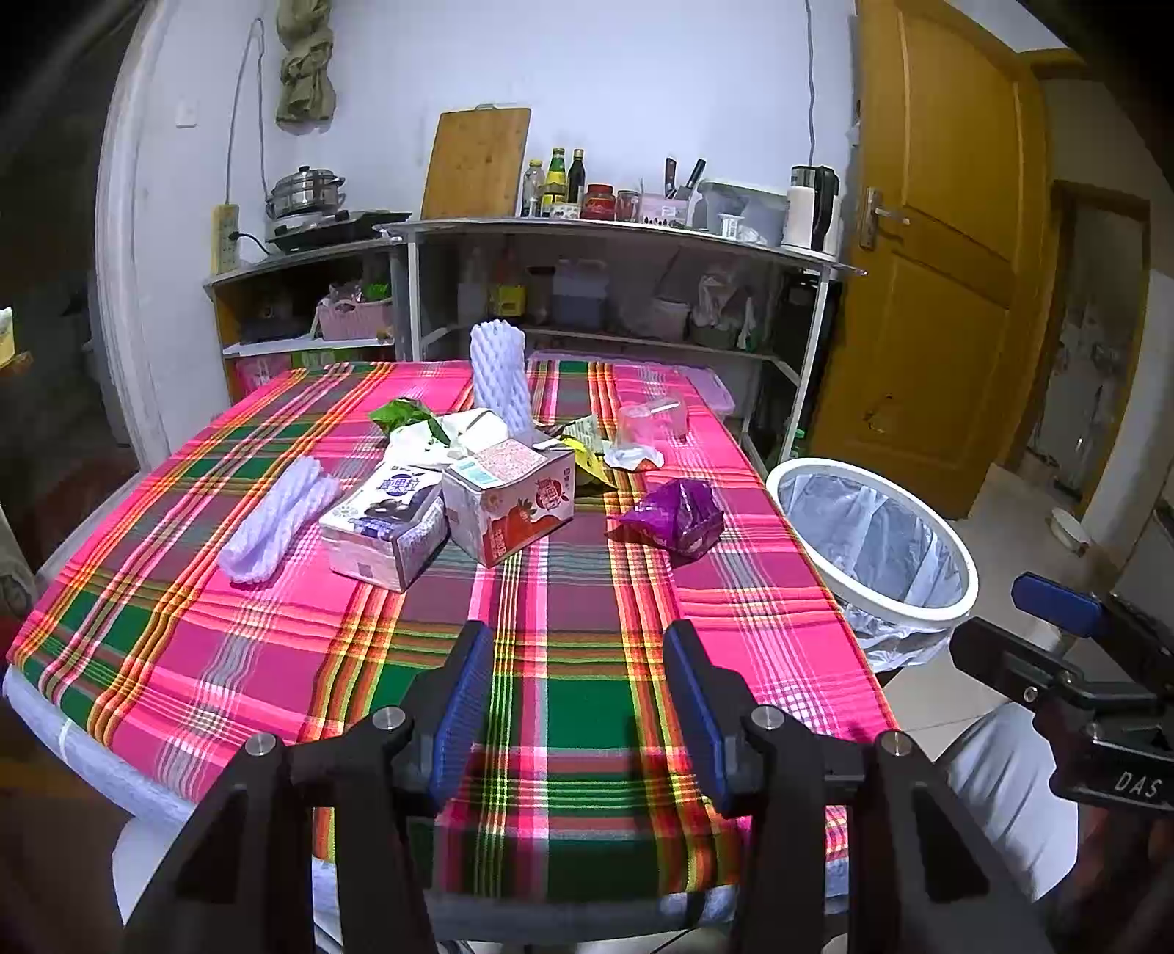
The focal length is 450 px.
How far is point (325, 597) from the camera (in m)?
0.215
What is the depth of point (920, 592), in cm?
38.0
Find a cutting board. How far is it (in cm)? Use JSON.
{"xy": [475, 166], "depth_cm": 107.9}
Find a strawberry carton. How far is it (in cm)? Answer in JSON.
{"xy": [507, 494], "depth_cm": 23.7}
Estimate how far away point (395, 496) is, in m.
0.244
